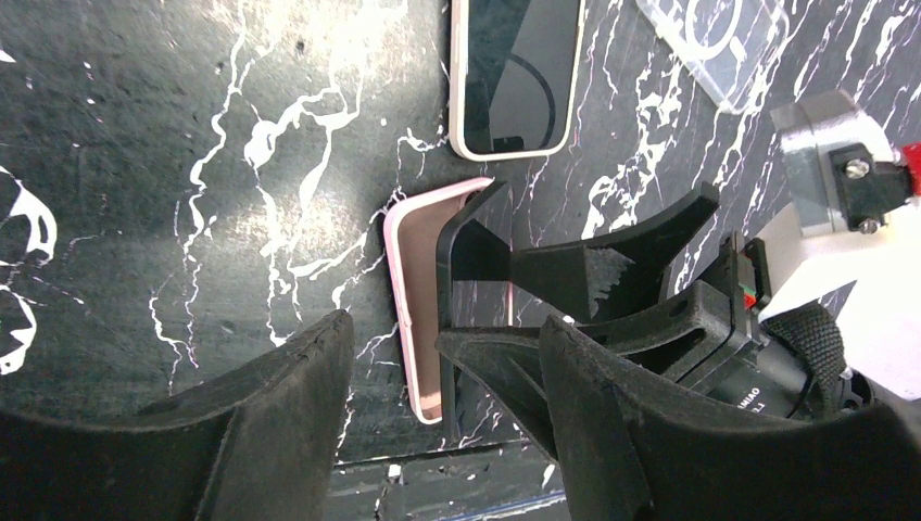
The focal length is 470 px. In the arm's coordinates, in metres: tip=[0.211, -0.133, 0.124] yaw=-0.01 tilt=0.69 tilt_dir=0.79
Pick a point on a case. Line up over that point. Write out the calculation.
Case: pixel (415, 315)
Where the gripper would land: (338, 225)
Gap right in the image ≈ 0.040 m
Gap up in the image ≈ -0.063 m
Image right, in the arm's axes = (cos(yaw), sin(yaw)) = (cos(-0.01), sin(-0.01)) = (1.000, -0.010)
Image up, in the arm's axes = (-sin(yaw), cos(yaw)) = (0.010, 1.000)
Move = gap right × image right + gap up × image up = 0.040 × (1.000, -0.010) + (-0.063) × (0.010, 1.000) = (0.039, -0.063) m
New position = tip + move = (0.211, -0.133) + (0.039, -0.063) = (0.250, -0.196) m
Length of the move = √(0.039² + (-0.063)²) = 0.074 m
Lined up before moving (within 0.02 m)? 0.074 ≥ 0.02, so no
